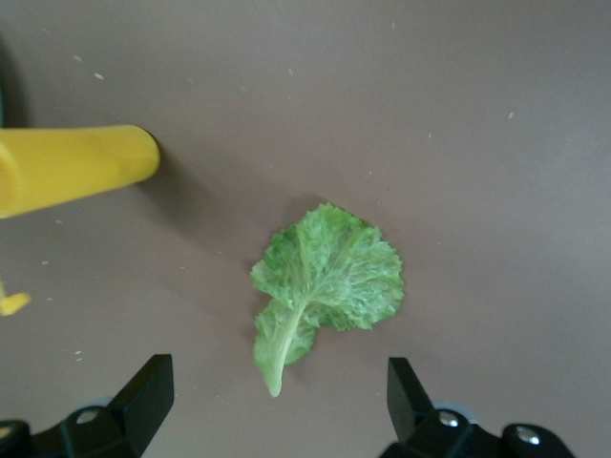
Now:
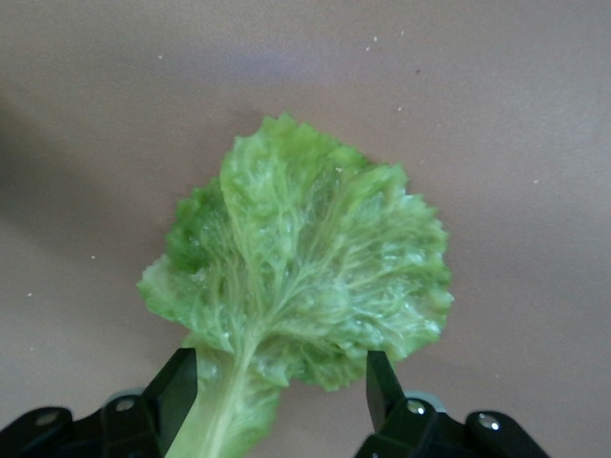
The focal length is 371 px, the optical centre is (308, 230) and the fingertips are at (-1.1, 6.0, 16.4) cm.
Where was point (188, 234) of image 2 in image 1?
[275, 251]
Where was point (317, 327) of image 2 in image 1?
[334, 301]
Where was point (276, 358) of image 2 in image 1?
[314, 313]
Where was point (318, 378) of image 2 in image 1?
[334, 324]
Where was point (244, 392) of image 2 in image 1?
[298, 329]
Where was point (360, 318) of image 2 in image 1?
[356, 299]
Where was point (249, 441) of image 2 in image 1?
[300, 354]
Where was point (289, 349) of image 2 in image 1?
[320, 309]
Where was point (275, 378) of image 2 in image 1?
[313, 323]
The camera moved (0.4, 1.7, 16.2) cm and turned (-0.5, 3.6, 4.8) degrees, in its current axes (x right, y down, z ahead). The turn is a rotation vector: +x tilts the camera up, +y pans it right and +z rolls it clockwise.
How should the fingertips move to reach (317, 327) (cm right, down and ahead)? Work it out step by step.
Match in image 1: (334, 301)
Lens distortion: small
With the camera's turn undone = (334, 301) rotated by (0.5, -3.6, -4.8) degrees = (316, 296)
Shift in y = 296 - 327 = -31 px
Pixels from centre = 296 - 230 = 66 px
Depth = (focal length × move down - pixels from centre × move ahead) / shift = (371 × 1.7 - 66 × 16.2) / (-31) = (630.7 - 1069.2) / (-31) = -438.5 / (-31) = 14.1 cm
Right of the camera = (x - centre x) × depth / focal length = (317 - 308) × 14.1 / 371 = 0.3 cm
Down from the camera = (y - centre y) × depth / focal length = (327 - 230) × 14.1 / 371 = 3.7 cm
Offset = (right, down, depth) - fingertips = (0.3, 3.7, 14.1) - (-1.1, 6.0, 16.4) = (1.4, -2.3, -2.3) cm
Is that point where the fingertips would close? no
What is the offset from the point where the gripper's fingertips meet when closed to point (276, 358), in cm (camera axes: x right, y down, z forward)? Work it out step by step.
Match in image 1: (314, 313)
Lens distortion: small
With the camera's turn undone = (314, 313) rotated by (0.5, -3.6, -4.8) degrees = (297, 310)
Shift in y = 310 - 358 = -48 px
Pixels from centre = 310 - 230 = 80 px
Depth = (focal length × move down - pixels from centre × move ahead) / shift = (371 × 1.7 - 80 × 16.2) / (-48) = (630.7 - 1296) / (-48) = -665.3 / (-48) = 13.9 cm
Right of the camera = (x - centre x) × depth / focal length = (276 - 308) × 13.9 / 371 = -1.2 cm
Down from the camera = (y - centre y) × depth / focal length = (358 - 230) × 13.9 / 371 = 4.8 cm
Offset = (right, down, depth) - fingertips = (-1.2, 4.8, 13.9) - (-1.1, 6.0, 16.4) = (-0.1, -1.2, -2.5) cm
Is that point where the fingertips would close? maybe
